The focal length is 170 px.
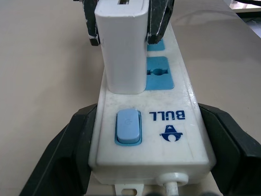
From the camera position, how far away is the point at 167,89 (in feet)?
0.32

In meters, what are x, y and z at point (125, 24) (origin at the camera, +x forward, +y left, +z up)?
(0.070, 0.002, 0.031)

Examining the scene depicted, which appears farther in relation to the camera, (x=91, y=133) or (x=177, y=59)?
(x=177, y=59)

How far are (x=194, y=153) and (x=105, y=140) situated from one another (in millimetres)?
41

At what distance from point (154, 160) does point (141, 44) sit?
5.3 cm

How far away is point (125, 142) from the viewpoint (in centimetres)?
7.7

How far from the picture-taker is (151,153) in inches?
2.93

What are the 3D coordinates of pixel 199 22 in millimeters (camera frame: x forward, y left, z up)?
(216, -91, 100)

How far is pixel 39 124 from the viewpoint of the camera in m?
0.12

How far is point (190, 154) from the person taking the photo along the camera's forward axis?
0.07 metres

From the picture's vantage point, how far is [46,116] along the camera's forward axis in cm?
12.3

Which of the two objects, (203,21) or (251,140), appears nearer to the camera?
(251,140)

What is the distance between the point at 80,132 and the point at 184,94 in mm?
60

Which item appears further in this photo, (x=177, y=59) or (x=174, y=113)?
(x=177, y=59)

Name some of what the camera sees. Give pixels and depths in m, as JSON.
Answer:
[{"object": "power strip", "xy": [153, 134], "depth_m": 0.080}]

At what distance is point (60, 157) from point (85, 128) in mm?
17

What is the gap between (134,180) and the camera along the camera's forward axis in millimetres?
85

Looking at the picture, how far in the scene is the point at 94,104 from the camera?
0.10m
